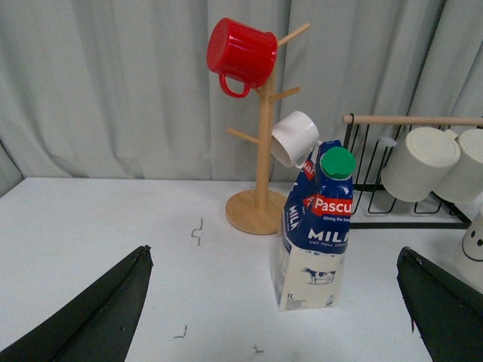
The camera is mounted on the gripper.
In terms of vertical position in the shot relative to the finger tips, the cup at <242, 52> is further up.
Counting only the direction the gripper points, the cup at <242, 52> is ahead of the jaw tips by 31.1 centimetres.
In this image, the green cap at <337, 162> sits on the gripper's right.
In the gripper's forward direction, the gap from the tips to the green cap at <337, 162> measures 17.4 centimetres.
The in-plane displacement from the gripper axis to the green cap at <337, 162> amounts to 8.0 centimetres to the right and 5.1 centimetres down.
